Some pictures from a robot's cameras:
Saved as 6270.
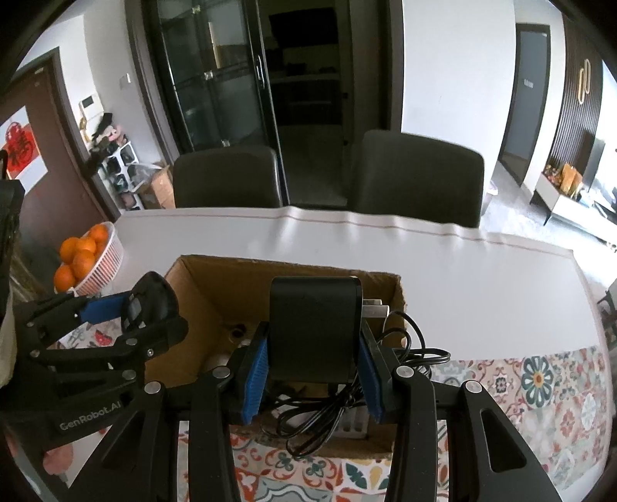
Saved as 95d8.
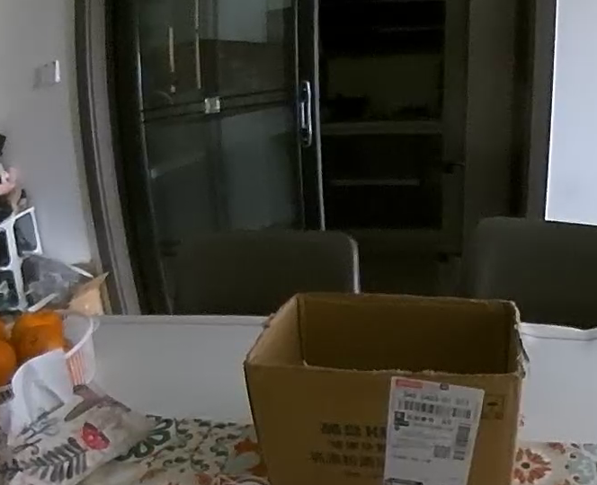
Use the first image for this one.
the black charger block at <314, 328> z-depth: 103 mm
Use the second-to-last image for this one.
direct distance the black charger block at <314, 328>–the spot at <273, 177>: 497 mm
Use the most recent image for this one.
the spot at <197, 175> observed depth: 1993 mm
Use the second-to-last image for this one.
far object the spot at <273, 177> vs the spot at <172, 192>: the spot at <172, 192>
